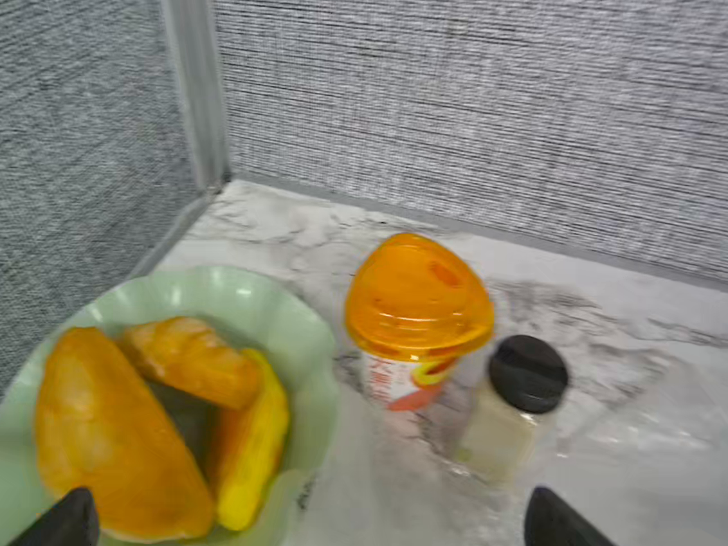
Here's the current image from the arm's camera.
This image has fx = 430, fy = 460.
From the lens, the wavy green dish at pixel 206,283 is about 34.5 centimetres away.
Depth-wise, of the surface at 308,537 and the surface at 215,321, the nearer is the surface at 308,537.
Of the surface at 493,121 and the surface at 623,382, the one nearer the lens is the surface at 623,382.
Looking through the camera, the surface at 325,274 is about 43.9 centimetres away.
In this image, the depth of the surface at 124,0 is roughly 40.7 centimetres.
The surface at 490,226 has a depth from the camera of 51.1 centimetres.
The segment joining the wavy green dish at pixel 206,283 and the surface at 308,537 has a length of 19.1 centimetres.
